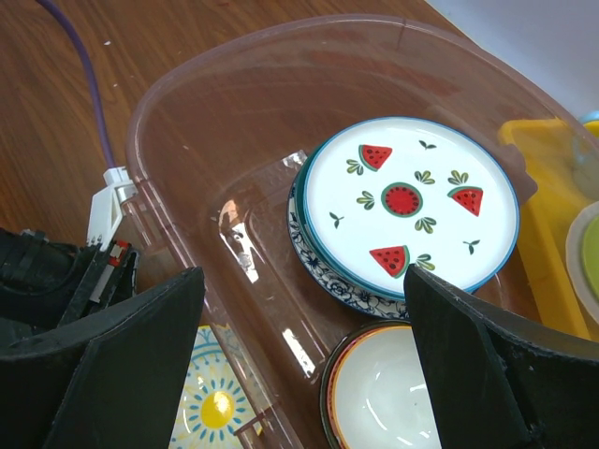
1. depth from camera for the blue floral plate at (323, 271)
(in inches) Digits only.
13.9
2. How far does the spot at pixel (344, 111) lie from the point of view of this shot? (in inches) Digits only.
17.9
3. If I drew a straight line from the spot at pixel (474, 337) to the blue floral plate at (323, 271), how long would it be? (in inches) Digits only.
10.5
